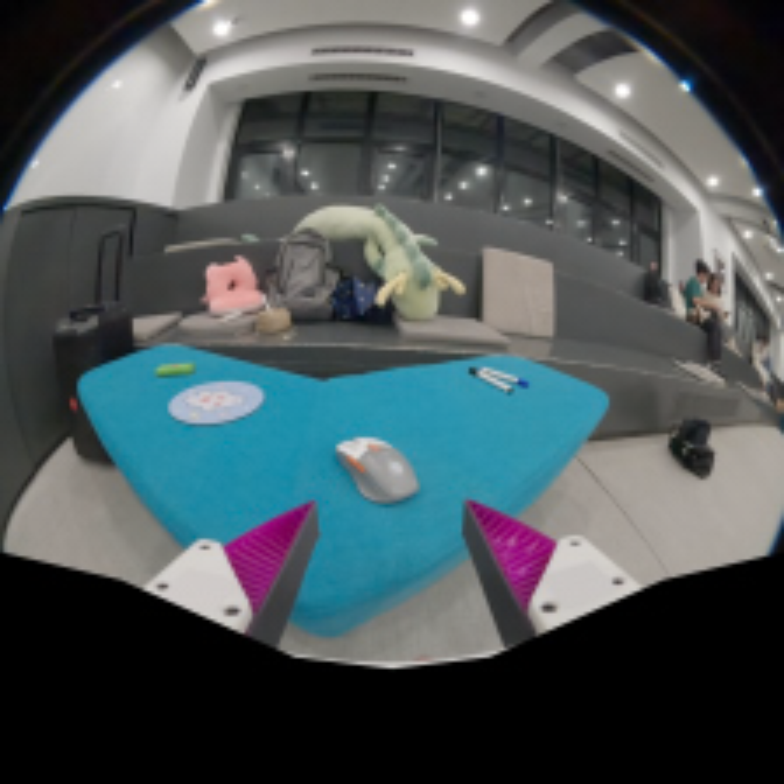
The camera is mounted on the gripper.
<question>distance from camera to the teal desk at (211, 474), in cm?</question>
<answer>33.3 centimetres</answer>
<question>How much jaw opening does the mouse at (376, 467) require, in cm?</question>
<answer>6.6 centimetres</answer>
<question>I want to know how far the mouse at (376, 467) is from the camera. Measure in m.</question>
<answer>0.340 metres</answer>
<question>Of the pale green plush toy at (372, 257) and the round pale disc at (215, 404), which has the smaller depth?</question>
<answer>the round pale disc</answer>
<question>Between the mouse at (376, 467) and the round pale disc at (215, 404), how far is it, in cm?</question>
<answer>36.4 centimetres</answer>
